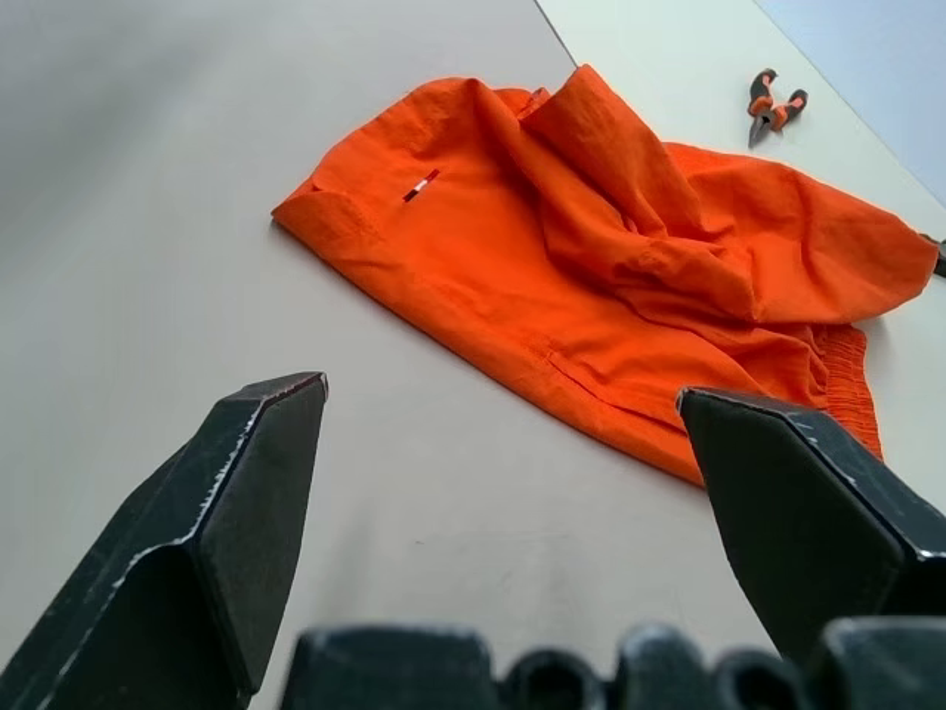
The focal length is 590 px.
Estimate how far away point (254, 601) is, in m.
0.068
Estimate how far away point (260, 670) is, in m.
0.069
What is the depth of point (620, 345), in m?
0.294
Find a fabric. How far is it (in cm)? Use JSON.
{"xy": [609, 266], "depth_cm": 29.6}
